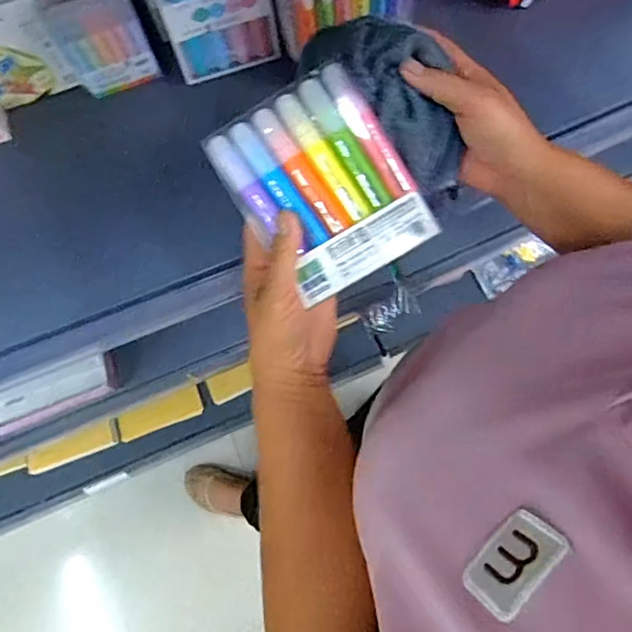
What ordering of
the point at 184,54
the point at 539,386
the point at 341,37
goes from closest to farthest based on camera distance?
1. the point at 539,386
2. the point at 341,37
3. the point at 184,54

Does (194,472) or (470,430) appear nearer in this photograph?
(470,430)

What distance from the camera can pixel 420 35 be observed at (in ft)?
1.165

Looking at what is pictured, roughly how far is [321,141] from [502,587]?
0.291m

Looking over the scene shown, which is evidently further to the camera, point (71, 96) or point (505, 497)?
point (71, 96)

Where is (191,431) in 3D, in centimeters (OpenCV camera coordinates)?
(-27.8, 25.3, 125.3)

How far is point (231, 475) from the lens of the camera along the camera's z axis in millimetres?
1357

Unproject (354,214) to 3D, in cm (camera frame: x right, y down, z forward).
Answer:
(2.9, -7.7, 39.3)

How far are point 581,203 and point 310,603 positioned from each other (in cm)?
33.9

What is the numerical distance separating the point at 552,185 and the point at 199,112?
41.0 centimetres

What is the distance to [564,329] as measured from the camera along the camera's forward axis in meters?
0.312

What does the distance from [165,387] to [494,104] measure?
0.662m

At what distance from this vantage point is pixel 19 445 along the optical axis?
2.783 ft

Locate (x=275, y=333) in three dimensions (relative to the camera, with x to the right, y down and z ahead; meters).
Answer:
(-0.030, 0.011, 0.406)

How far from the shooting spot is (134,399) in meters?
0.850

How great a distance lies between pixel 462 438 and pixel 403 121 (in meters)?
0.222

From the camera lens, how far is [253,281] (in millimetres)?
412

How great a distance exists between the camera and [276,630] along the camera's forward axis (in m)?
0.374

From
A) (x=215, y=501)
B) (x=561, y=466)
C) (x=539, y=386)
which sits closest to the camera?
(x=561, y=466)

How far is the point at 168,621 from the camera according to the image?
4.826 ft

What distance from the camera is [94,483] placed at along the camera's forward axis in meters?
1.254

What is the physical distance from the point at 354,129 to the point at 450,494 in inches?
9.80

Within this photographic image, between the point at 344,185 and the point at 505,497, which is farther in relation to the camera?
the point at 344,185
